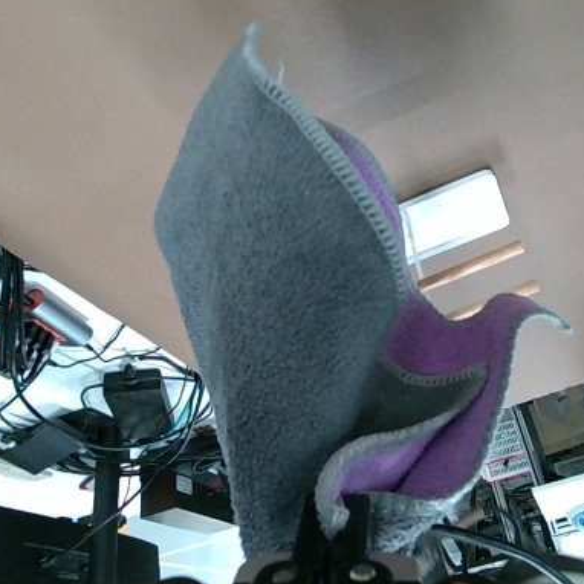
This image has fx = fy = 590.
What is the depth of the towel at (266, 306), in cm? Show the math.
True size ≈ 12.8 cm
Edges: (159, 203), (462, 494)
Size in the image = √((462 - 159)² + (494 - 203)²) = 420 px
Depth = focal length × true size / size in the image = 590 × 12.8 / 420 = 18.0 cm
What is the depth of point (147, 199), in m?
0.582
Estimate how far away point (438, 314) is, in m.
0.192
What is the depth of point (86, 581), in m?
1.006
